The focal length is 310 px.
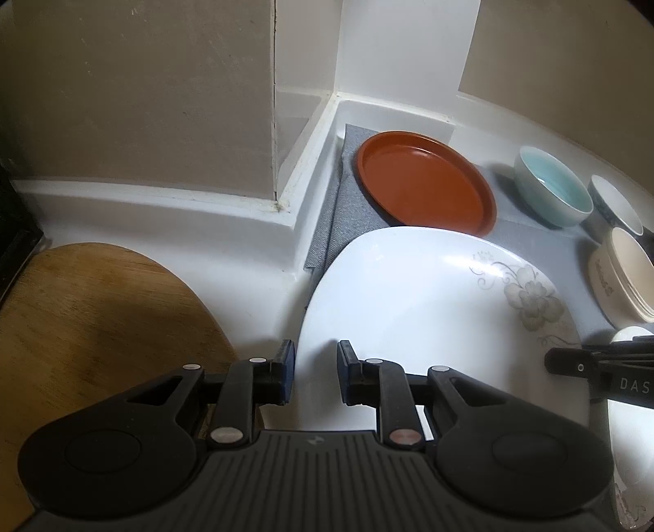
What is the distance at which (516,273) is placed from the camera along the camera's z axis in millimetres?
211

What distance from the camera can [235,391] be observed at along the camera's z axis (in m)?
0.081

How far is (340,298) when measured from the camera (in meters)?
0.181

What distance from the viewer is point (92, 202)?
0.640ft

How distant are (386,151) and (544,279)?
19.9cm

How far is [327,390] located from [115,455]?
109 millimetres

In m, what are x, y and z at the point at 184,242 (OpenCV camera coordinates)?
(-0.099, -0.026, 0.211)

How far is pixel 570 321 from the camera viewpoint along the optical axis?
175 mm

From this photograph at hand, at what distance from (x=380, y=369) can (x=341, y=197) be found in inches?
7.20

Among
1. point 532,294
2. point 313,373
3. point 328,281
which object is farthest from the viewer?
point 532,294

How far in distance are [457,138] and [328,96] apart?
22.2 centimetres

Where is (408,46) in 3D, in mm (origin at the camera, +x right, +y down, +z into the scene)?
(95, -249, 253)

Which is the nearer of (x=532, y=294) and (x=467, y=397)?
(x=467, y=397)

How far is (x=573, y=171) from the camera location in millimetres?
414

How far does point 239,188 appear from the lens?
0.597ft

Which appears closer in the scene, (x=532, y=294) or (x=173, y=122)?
(x=173, y=122)

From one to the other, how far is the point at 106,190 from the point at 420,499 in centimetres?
26.3

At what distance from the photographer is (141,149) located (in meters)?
0.167

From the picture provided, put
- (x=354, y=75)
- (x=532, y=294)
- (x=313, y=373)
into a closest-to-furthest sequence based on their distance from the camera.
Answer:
(x=313, y=373)
(x=532, y=294)
(x=354, y=75)

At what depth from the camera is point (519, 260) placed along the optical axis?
213 mm

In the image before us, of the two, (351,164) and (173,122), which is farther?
(351,164)

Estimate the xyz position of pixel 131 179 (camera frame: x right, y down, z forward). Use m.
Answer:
(-0.140, -0.073, 0.189)

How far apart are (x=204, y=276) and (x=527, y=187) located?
33.7 cm
